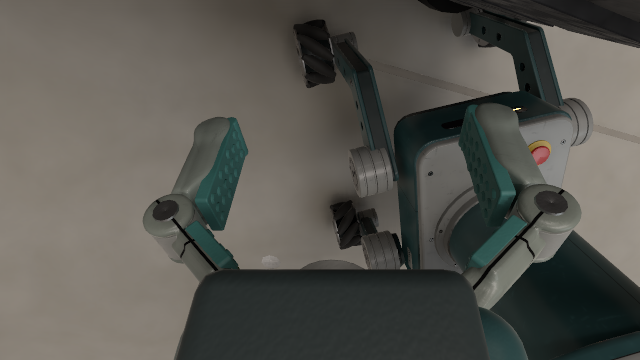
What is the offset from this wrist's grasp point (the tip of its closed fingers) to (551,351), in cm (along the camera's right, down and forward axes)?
(25.1, 21.0, 29.2)

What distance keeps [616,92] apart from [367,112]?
3.035ft

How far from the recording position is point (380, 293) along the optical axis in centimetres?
3.8

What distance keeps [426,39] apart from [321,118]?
33.0cm

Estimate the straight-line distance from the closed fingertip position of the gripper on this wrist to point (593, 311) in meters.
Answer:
0.435

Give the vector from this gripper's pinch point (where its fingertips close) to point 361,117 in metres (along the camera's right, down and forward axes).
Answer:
(0.064, -0.094, 0.531)

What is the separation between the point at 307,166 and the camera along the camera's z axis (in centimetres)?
105.9

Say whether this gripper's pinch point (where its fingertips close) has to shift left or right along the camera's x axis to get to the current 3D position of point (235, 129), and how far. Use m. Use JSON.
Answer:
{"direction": "left", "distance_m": 0.036}

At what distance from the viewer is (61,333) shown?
4.126 ft

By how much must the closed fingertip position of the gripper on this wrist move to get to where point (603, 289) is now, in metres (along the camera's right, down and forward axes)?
(0.313, 0.141, 0.297)

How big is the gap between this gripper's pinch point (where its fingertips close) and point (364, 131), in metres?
0.543

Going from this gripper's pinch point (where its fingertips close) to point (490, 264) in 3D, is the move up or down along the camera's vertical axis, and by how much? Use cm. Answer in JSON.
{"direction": "down", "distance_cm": 3.4}

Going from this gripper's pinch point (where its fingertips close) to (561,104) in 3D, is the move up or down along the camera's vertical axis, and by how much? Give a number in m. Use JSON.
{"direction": "up", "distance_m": 0.116}

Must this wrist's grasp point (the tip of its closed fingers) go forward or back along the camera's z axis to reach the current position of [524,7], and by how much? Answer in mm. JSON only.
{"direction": "forward", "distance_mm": 281}

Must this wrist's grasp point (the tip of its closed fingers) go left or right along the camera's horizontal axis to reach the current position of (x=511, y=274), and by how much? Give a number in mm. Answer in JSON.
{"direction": "right", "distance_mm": 31}

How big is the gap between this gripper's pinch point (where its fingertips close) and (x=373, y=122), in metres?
0.532

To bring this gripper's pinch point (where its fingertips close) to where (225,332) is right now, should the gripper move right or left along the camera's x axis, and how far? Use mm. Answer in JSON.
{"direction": "left", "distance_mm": 19}

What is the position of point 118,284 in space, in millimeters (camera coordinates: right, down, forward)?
(-652, 338, 1182)

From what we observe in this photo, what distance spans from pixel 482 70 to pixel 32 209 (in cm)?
128.0

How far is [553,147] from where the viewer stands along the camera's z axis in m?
0.577
